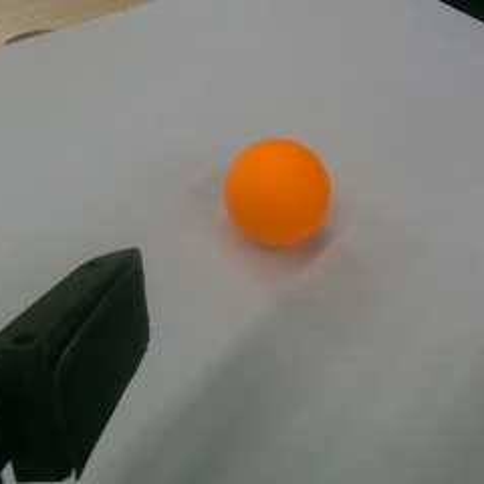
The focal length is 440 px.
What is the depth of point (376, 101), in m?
0.240
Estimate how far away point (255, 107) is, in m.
0.225
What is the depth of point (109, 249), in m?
0.164
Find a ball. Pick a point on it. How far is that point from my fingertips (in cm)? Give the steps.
Where the fingertips would meet: pixel (322, 271), depth ≈ 11.4 cm
Ball: pixel (277, 190), depth ≈ 14.9 cm
Forward = object depth − fingertip depth = 14.9 − 11.4 = 3.5 cm
Right of the fingertips ≈ -1.2 cm
Down from the fingertips ≈ -2.5 cm
Total distance = √(forward² + right² + down²) = √(3.5² + (-1.2)² + (-2.5)²) = 4.5 cm
